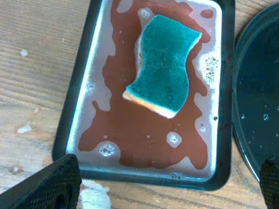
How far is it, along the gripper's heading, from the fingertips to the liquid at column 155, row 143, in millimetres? 148
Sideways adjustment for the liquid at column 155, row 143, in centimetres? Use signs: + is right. -1.8
